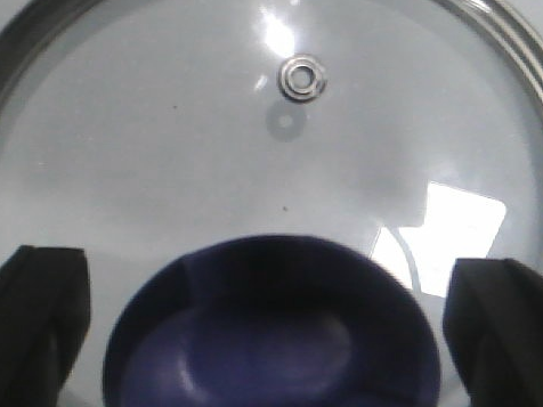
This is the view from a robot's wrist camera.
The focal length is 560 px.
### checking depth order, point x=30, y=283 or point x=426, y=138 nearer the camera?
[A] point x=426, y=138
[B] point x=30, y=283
B

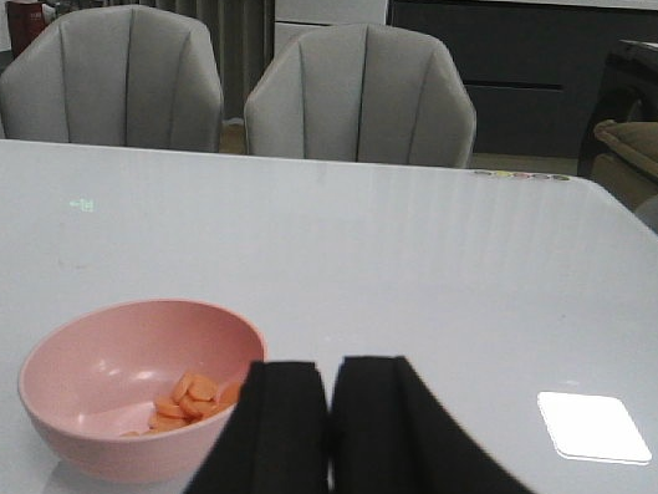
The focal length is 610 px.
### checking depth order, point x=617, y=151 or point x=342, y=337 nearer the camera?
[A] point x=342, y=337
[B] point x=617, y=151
A

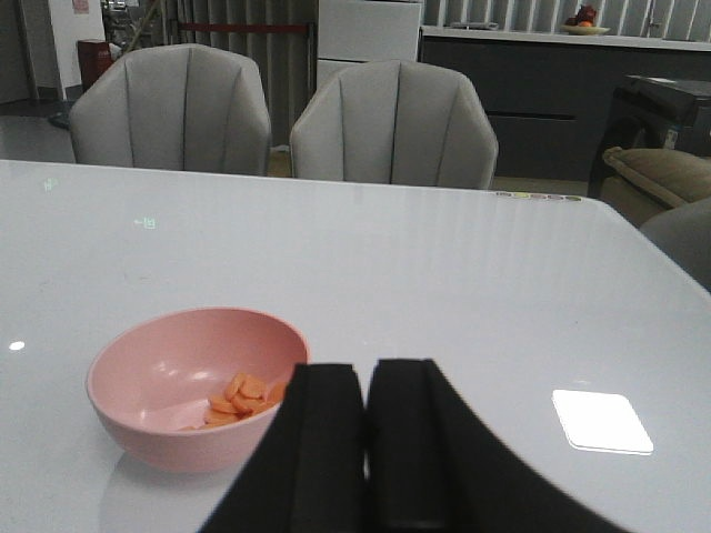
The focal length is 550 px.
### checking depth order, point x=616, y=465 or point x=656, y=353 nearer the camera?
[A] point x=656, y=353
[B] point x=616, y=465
B

